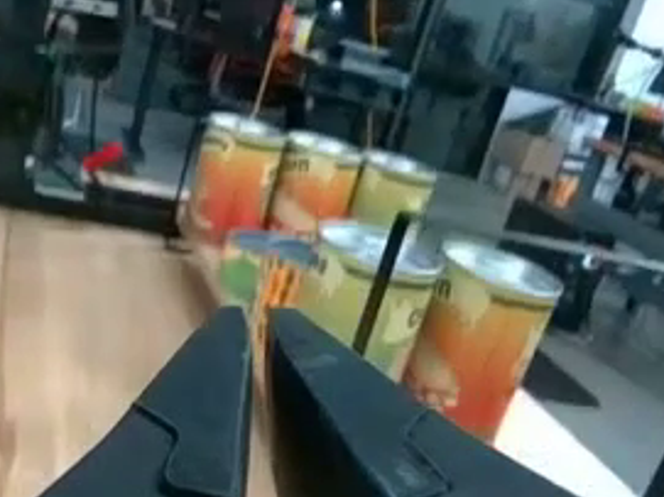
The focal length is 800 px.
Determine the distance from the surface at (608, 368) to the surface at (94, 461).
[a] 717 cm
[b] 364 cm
[b]
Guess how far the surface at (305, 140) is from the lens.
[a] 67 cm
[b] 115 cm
[a]
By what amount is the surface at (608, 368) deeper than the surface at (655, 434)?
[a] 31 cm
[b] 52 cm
[b]
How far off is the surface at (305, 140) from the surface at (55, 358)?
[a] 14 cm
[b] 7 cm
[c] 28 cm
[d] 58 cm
[c]
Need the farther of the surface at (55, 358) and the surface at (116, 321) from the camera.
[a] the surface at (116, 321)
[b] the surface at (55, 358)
[a]
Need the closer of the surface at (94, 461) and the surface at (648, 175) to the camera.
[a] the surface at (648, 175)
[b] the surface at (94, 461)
[b]
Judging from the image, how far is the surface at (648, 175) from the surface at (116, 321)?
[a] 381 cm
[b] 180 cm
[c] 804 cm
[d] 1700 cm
[a]
